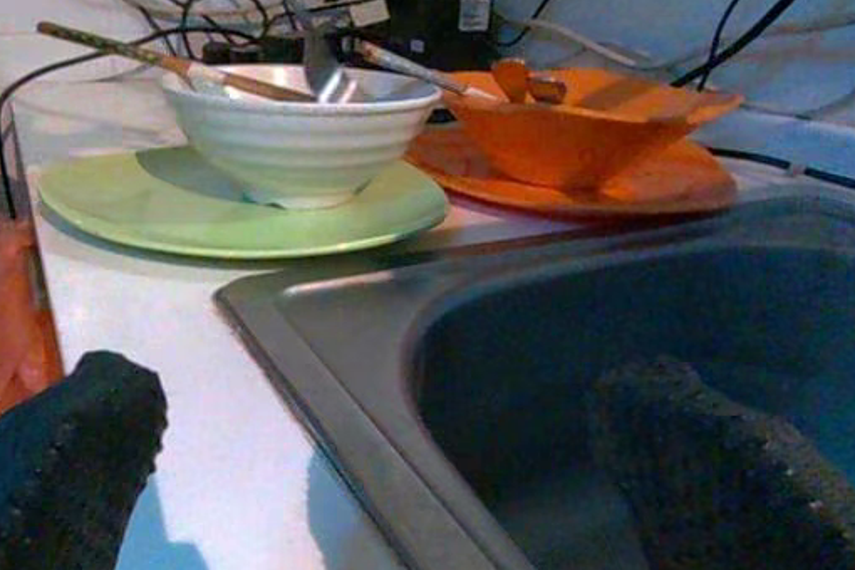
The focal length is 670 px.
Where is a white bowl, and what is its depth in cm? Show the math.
Position in the image: (294, 155)
Edge pixels: (191, 142), (412, 136)
Apparent size = sqrt((412 - 191)^2 + (142 - 136)^2) = 221 px
Physical size ≈ 12.0 cm
Distance from the camera = focal length * physical size / apparent size = 670 * 12.0 / 221 = 36.4 cm
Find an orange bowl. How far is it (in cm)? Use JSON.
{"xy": [599, 133], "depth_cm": 39.5}
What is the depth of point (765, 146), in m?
0.525
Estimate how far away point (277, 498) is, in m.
0.190
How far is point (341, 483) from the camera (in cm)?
19.7
